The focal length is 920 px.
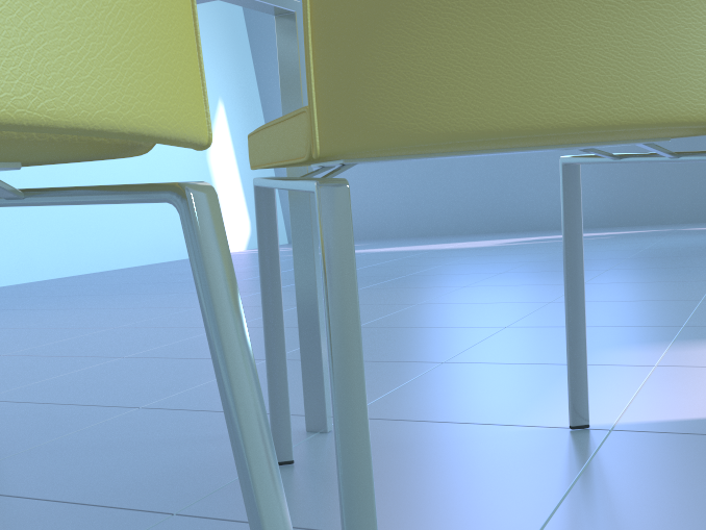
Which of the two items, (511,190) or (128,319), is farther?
(511,190)

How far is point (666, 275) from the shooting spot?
8.94 ft

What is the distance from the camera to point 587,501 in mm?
881

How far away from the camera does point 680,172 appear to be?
5262 mm

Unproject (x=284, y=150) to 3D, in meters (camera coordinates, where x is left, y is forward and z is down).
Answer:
(0.06, 0.77, -0.10)

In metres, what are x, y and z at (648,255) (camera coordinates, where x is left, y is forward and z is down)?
(-1.08, 3.42, -0.04)

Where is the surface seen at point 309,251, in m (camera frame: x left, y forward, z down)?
(0.06, 1.18, -0.02)

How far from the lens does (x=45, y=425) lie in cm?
135

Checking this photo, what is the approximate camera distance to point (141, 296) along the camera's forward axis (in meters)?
3.27

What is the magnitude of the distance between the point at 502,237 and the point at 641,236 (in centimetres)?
93

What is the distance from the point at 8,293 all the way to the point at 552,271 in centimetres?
224

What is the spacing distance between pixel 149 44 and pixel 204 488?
27.3 inches

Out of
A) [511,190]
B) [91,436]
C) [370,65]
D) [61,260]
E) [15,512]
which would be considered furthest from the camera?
[511,190]

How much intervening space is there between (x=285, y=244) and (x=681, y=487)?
18.1 ft

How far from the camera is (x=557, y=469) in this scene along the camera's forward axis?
38.7 inches

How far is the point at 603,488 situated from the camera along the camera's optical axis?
2.99ft

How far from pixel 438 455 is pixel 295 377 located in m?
0.55

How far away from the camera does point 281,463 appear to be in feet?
3.48

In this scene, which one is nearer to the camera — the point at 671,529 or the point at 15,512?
the point at 671,529

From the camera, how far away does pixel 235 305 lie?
0.45m

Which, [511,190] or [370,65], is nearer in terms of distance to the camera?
[370,65]

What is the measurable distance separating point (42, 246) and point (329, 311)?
4126mm

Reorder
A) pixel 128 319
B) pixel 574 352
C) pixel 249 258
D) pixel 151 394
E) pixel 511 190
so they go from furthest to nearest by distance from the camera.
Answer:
pixel 511 190
pixel 249 258
pixel 128 319
pixel 151 394
pixel 574 352
